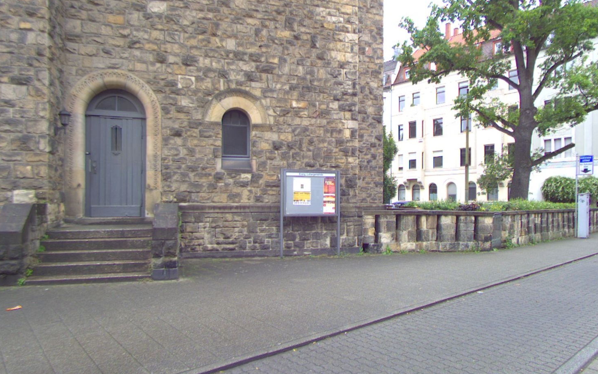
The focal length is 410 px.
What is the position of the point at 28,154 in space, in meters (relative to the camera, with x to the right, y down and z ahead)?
(-4.83, -0.56, 7.40)

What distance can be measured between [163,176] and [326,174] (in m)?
3.70

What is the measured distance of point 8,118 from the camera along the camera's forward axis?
732 cm

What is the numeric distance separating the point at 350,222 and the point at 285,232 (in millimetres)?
1717

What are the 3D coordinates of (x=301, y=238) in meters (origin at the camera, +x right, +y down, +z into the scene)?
(0.07, 1.20, 9.70)

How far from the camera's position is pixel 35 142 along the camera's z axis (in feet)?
24.4

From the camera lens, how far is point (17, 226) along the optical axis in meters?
6.29

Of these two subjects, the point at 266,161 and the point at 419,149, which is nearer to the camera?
the point at 266,161

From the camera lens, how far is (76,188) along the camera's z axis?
28.1ft

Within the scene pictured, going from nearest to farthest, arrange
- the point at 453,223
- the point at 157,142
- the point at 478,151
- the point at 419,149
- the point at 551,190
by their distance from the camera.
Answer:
the point at 157,142 < the point at 453,223 < the point at 551,190 < the point at 478,151 < the point at 419,149

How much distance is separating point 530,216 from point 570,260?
3764 millimetres

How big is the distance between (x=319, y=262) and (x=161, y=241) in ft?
11.2

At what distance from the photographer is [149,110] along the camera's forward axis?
355 inches

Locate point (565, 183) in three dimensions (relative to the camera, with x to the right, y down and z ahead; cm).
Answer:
(2379, -28, 3581)

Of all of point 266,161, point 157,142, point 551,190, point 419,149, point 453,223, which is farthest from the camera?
point 419,149

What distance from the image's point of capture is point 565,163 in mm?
36974

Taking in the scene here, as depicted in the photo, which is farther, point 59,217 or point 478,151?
point 478,151

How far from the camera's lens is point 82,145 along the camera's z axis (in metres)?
8.74

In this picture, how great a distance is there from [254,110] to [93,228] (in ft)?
14.0

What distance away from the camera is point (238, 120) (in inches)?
444

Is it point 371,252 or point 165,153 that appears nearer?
point 165,153

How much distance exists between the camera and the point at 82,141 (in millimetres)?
8741

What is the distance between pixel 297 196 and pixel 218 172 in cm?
188
